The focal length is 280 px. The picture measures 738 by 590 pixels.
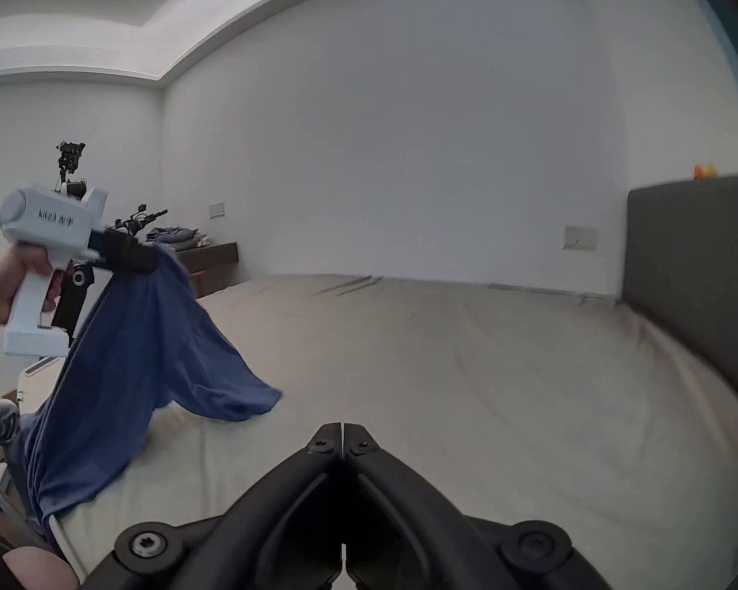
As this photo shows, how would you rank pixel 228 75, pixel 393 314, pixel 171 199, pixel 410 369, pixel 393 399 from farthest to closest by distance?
pixel 171 199
pixel 228 75
pixel 393 314
pixel 410 369
pixel 393 399

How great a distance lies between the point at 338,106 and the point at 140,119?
1.87 meters

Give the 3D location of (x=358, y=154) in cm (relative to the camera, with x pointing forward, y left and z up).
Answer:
(132.4, 4.0, 71.3)

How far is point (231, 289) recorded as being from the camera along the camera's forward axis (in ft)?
4.55

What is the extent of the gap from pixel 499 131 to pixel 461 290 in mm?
748

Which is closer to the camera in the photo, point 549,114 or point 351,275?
point 549,114

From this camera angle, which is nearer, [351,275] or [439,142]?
[439,142]

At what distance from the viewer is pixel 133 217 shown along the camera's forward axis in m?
1.17

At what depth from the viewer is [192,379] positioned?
37.2cm

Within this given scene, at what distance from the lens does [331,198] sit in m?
1.44

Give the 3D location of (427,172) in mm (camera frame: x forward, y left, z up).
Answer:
(1237, -281, 575)

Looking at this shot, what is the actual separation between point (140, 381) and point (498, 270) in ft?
4.40

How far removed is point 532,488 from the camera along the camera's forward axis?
0.853ft

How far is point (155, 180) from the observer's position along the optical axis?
184.5cm

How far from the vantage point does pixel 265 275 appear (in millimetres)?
1732

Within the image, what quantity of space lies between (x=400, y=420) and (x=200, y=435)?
327mm

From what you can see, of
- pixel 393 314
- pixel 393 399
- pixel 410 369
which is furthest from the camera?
pixel 393 314

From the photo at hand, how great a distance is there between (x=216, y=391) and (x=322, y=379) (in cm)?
21.9

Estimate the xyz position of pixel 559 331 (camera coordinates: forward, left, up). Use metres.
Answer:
(0.714, -0.564, -0.101)

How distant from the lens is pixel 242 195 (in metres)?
1.64

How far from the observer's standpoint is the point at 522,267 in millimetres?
1191

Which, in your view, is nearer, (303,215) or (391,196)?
(391,196)

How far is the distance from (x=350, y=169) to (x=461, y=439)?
4.358 feet
